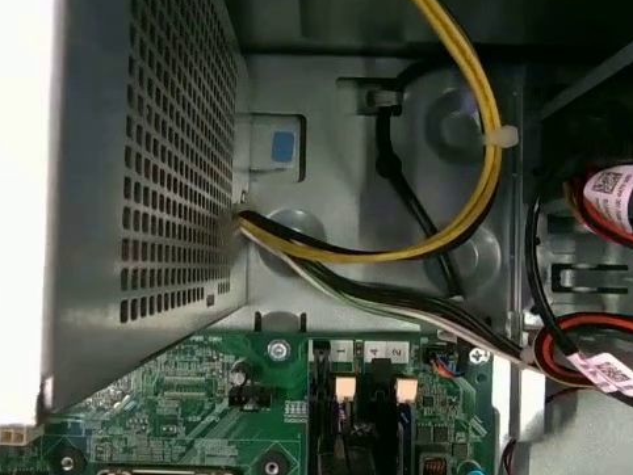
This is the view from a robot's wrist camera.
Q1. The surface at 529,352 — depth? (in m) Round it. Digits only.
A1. 0.17

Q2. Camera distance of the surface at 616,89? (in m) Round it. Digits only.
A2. 0.15

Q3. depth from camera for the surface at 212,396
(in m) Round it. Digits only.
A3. 0.19

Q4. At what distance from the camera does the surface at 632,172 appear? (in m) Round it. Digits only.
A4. 0.13

